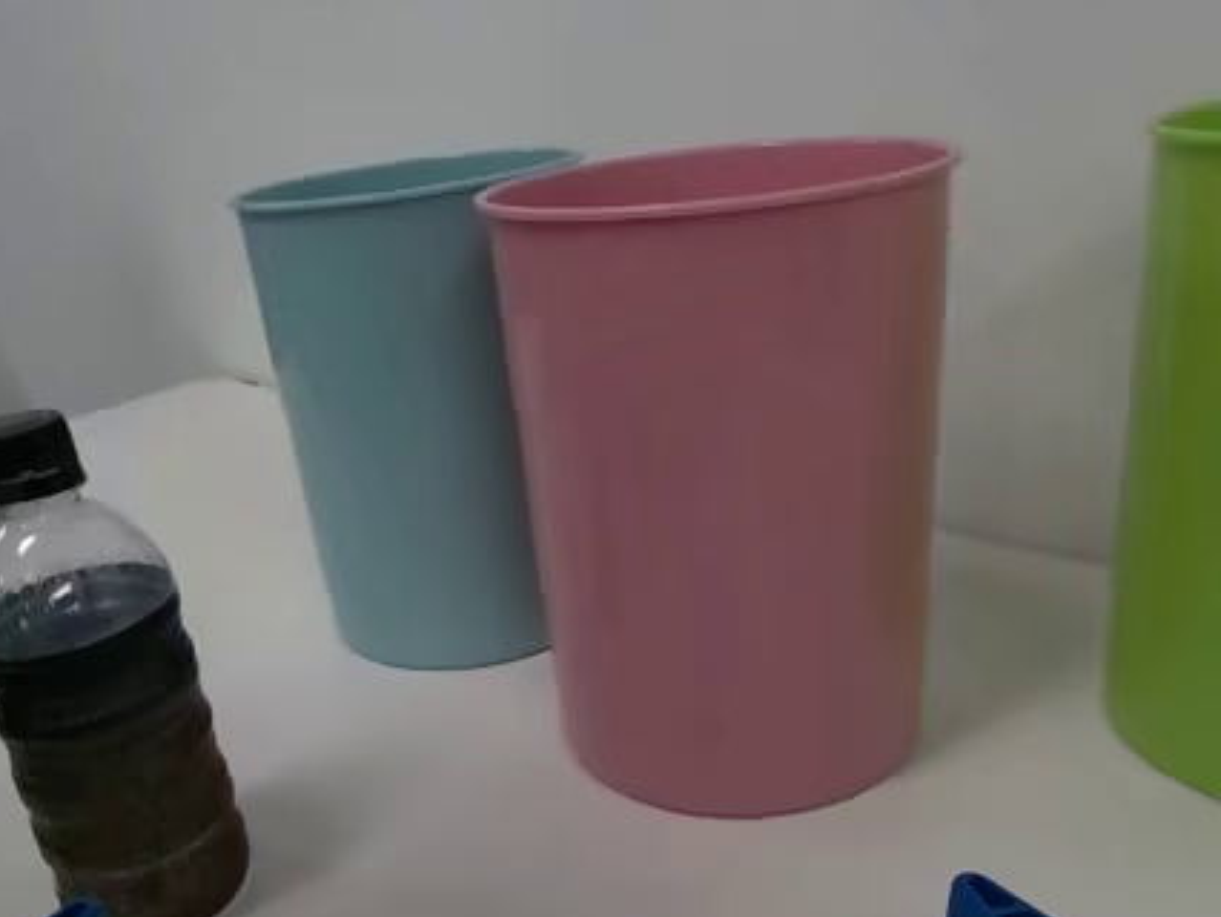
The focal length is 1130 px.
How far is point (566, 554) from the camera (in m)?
0.406
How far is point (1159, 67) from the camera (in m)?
0.463
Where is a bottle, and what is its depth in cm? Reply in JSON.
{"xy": [81, 646], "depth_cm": 34.2}
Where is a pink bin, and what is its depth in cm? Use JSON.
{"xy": [732, 425], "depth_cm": 34.7}
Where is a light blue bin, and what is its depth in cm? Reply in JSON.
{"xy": [382, 322], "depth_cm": 46.5}
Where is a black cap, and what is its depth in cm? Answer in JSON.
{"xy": [24, 457], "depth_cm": 33.4}
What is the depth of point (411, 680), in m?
0.541
